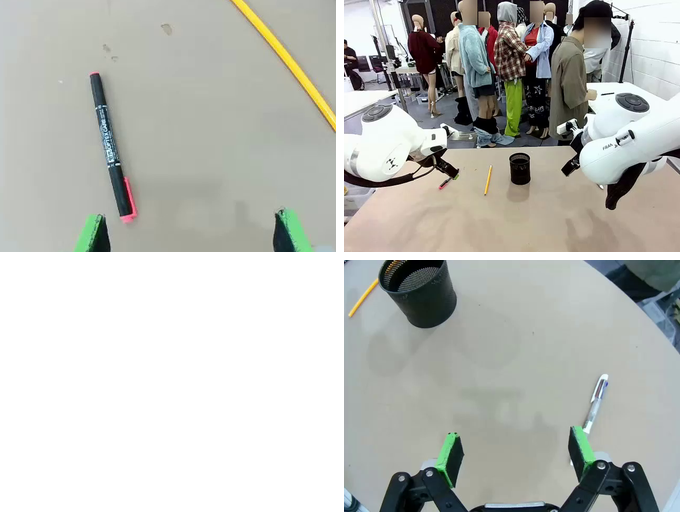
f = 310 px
Depth to the table at (190, 20), please. A rough figure will do. Reply in plain English.

The table at (190, 20) sits about 27 cm away.

Depth estimate for the red marker at (112, 148), please. A rough figure will do. Reply in plain English.

25 cm from the camera.

How much distance lies between the red marker at (112, 148) and point (96, 247), point to point? A rough figure will do. Reply in plain English.

Close to 14 cm.

What distance separates point (73, 84) from the camera? A rough figure will do. Reply in plain English.

It's 28 cm away.

How much is the distance from the table at (190, 20) to point (73, 84)? A rough figure will do. Reply in plain English.

Around 12 cm, point to point.

Any idea how far point (306, 46) is from point (149, 44)? A rough figure will do. Reply in plain English.

Straight line: 14 cm.

How far away from the viewer does point (149, 44) sit? A rough figure will do. Reply in plain English.

Close to 27 cm.

